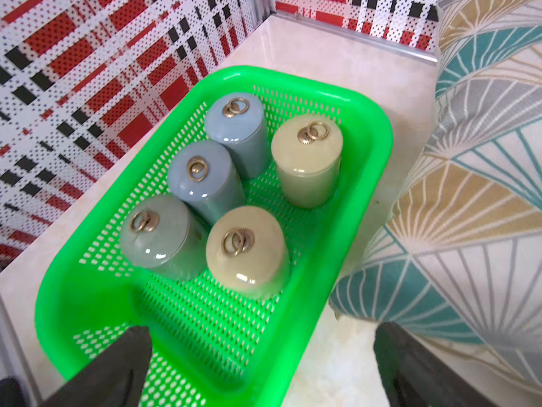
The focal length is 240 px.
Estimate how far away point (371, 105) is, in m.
0.269
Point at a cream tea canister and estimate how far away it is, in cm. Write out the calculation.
Position in the image: (306, 141)
Opposite edges: (272, 156), (339, 165)
Size in pixels = √((339 - 272)² + (165 - 156)²) = 68 px
True size ≈ 7.4 cm
Depth = focal length · true size / size in pixels = 240 · 7.4 / 68 = 26.1 cm
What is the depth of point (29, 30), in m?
0.325
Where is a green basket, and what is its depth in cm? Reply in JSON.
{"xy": [229, 342], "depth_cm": 28.4}
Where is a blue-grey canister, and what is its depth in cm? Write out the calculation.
Position in the image: (203, 176)
Opposite edges: (179, 198), (233, 164)
Size in pixels = √((233 - 179)² + (198 - 164)²) = 64 px
True size ≈ 7.2 cm
Depth = focal length · true size / size in pixels = 240 · 7.2 / 64 = 27.0 cm
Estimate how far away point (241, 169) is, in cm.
34.8
